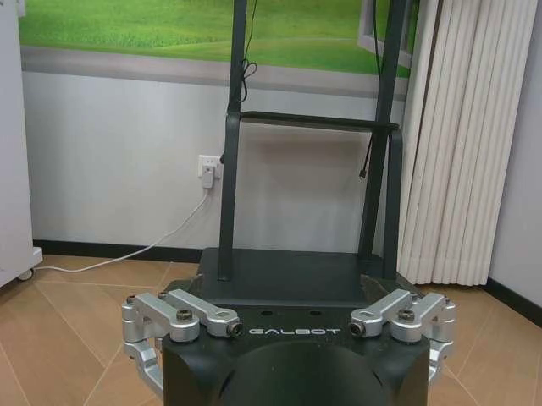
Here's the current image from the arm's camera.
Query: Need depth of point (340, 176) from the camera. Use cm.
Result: 130.6 centimeters
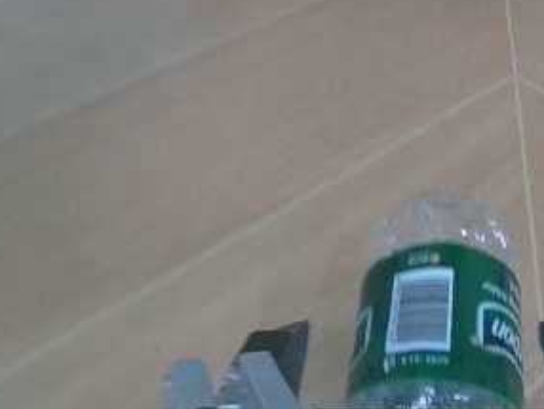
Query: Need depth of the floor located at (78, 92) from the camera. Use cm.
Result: 43.9 centimeters
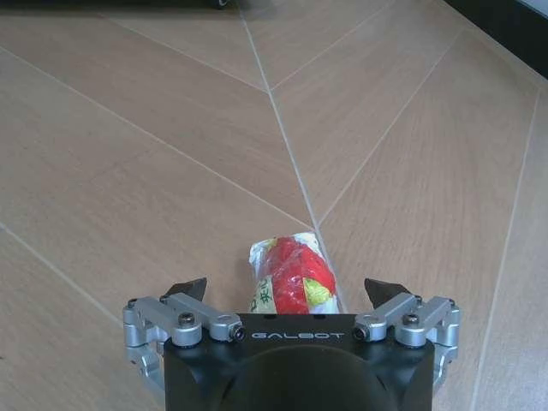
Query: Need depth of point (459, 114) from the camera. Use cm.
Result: 41.3 centimeters
